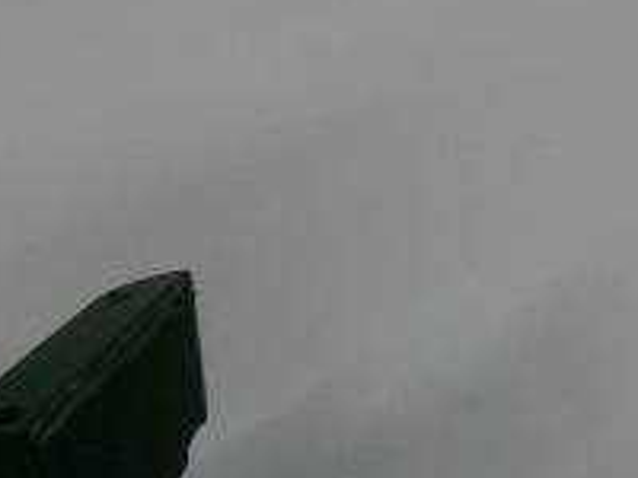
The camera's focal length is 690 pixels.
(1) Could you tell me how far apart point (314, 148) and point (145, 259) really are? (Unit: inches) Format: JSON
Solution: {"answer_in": 1.9}
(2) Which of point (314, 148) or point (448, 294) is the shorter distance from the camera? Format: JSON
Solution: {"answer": "point (448, 294)"}
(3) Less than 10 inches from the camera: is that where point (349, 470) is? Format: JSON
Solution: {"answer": true}
